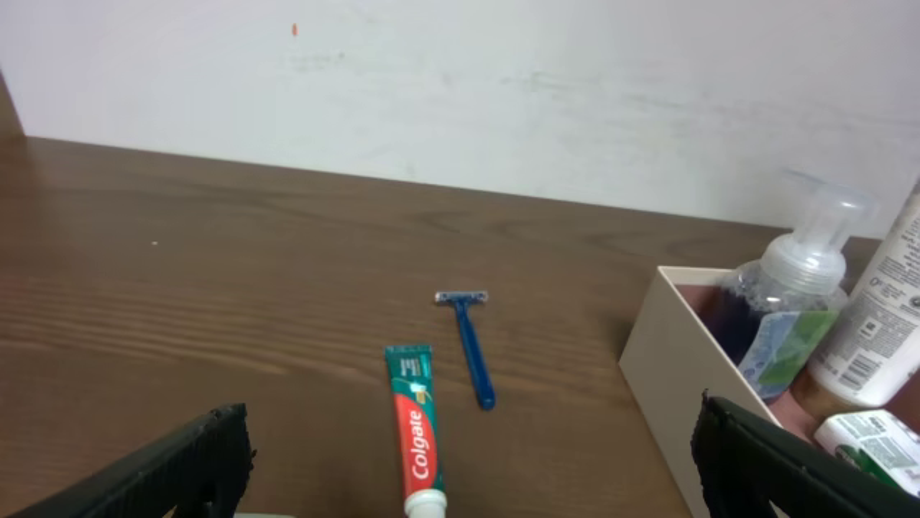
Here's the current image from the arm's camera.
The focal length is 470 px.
How far off are the gripper fingertips from the toothpaste @ (407, 357)?
9.5 in.
